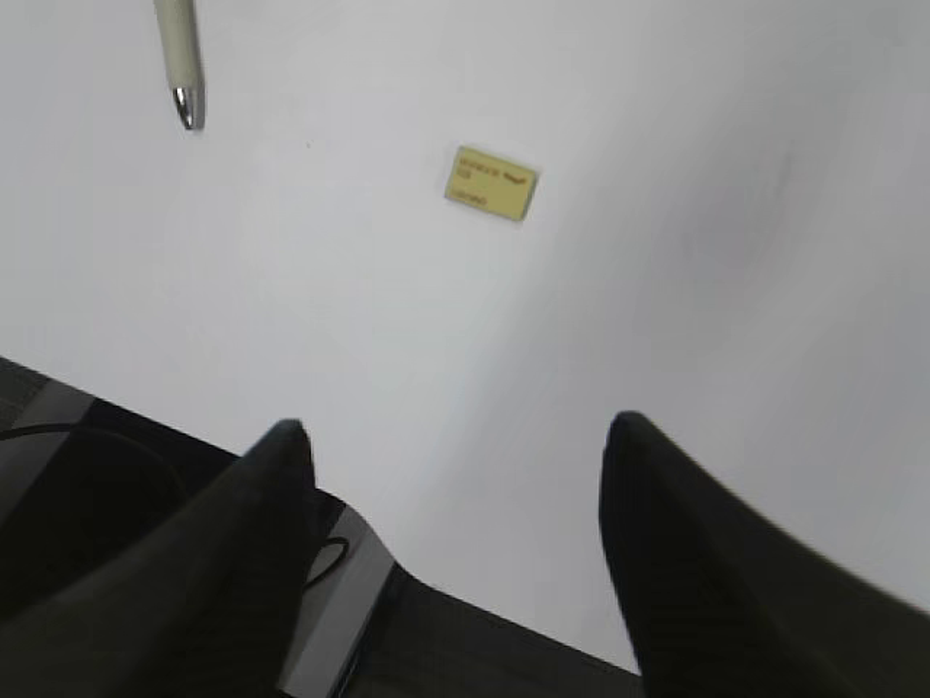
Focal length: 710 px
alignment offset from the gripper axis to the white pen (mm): 102 to the left, 58 up
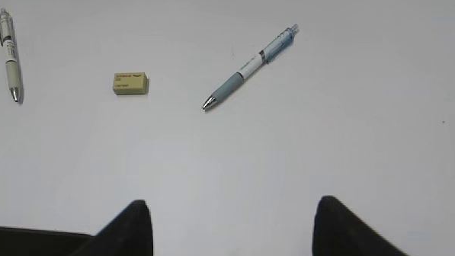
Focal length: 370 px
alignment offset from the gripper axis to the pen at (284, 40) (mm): 60 to the right, 13 up
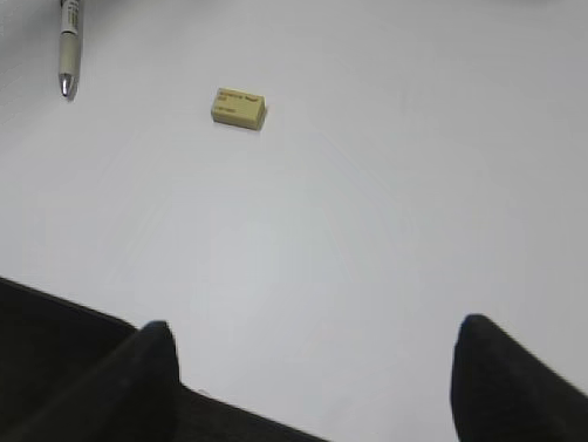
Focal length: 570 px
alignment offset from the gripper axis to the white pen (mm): 165 to the left, 17 up
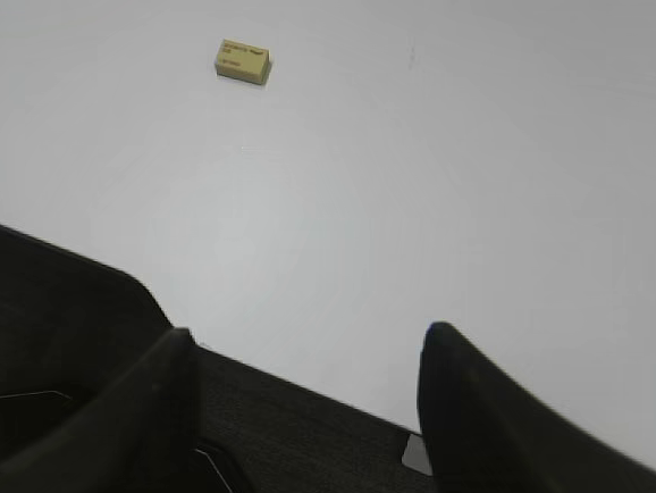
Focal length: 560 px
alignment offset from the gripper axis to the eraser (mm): 41 to the left, 35 up
